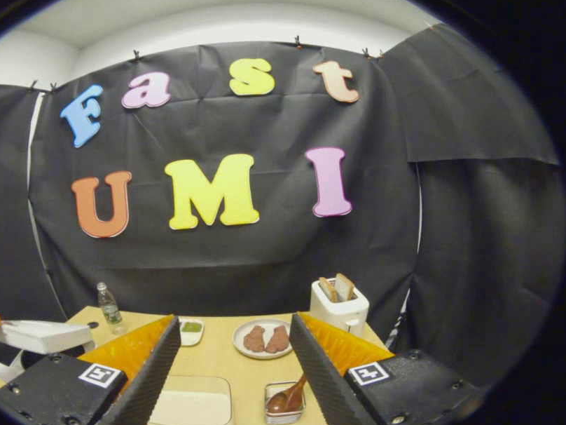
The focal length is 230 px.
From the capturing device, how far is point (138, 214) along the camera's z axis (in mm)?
775

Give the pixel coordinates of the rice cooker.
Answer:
[38, 335]

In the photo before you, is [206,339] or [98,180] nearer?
[206,339]

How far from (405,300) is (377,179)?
0.71 meters

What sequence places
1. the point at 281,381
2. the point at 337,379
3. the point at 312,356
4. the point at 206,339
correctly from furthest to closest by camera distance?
the point at 206,339 → the point at 281,381 → the point at 312,356 → the point at 337,379

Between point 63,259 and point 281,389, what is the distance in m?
1.11

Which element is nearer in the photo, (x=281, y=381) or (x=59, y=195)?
(x=281, y=381)

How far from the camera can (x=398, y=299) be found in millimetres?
980

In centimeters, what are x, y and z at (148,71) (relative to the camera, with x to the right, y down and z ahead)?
(-59.0, -82.8, 75.3)

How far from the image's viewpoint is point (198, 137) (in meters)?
0.84

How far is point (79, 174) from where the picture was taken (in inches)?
26.50

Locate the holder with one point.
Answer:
[284, 419]

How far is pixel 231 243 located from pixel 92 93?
108.8cm

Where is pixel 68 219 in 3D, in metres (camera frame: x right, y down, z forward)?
(-0.935, 0.014, 0.661)

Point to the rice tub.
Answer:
(192, 405)

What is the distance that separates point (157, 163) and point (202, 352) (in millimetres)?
811

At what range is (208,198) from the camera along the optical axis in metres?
0.85

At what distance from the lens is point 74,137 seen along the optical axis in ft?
2.11

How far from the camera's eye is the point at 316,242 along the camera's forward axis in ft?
3.01

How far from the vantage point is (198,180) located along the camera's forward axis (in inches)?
33.36
